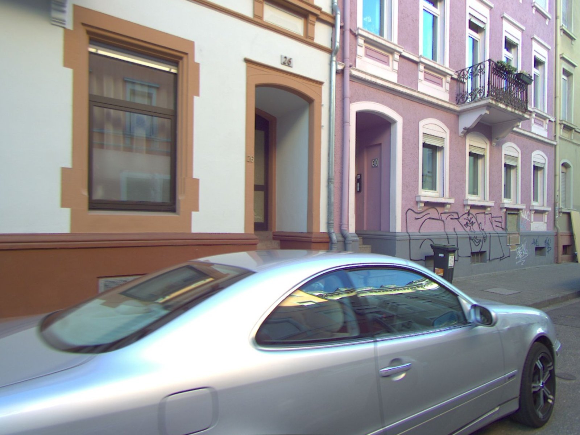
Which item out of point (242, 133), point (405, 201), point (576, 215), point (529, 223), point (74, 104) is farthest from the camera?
point (576, 215)

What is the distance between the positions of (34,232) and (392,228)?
6641 mm

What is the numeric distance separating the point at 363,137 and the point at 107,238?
6.41 m

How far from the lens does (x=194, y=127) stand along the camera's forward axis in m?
5.48

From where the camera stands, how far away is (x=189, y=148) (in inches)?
211

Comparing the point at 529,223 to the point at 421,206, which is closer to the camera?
the point at 421,206

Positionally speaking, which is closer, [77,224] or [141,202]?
[77,224]

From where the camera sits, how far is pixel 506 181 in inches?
469

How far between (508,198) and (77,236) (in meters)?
12.3

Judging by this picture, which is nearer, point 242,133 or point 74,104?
point 74,104

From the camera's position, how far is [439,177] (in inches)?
367

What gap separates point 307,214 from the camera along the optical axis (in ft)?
22.5

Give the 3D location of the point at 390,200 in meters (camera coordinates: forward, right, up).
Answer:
(8.18, 2.32, 0.37)

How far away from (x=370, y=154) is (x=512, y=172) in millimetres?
6108

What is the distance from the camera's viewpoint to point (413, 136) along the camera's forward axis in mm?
8511

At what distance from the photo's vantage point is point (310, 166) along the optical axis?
22.4ft

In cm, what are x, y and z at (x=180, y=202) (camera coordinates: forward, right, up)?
(532, -162, 22)

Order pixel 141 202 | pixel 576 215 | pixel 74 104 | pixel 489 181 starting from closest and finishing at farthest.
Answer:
pixel 74 104 → pixel 141 202 → pixel 489 181 → pixel 576 215

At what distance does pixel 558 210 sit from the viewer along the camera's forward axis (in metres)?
13.7

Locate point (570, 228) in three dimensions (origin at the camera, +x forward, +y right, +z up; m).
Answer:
(13.87, 10.94, -0.41)

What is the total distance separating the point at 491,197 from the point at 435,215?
8.89ft

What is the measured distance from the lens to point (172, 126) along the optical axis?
219 inches

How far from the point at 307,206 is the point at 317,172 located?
639mm
